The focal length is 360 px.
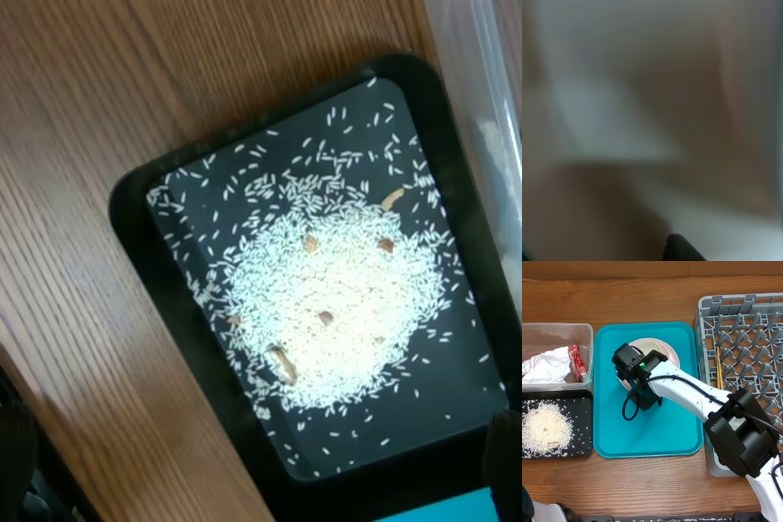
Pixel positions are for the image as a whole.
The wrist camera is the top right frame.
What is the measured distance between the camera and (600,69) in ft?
0.280

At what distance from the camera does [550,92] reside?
85mm

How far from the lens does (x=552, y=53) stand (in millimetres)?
82

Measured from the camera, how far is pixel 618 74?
8.6 centimetres

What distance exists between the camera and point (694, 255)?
8.1 centimetres

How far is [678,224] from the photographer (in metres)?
0.102
